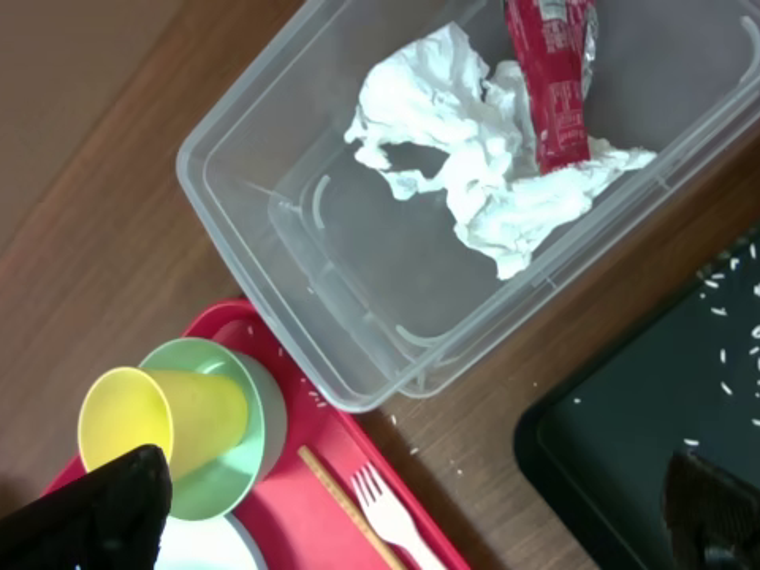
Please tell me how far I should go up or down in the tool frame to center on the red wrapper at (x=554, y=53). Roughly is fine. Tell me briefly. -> Should be 3 in up.
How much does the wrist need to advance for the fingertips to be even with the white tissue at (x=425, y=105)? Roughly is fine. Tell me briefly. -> 9 in more.
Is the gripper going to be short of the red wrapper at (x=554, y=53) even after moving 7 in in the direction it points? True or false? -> true
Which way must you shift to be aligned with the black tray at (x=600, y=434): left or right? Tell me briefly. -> From what I can see, right.
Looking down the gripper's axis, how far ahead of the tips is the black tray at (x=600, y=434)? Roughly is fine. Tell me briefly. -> Roughly 6 in ahead of the tips.
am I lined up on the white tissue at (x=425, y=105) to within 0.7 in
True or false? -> false
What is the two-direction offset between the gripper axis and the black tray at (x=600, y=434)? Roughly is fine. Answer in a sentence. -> Move the gripper 4 in right and 5 in down.
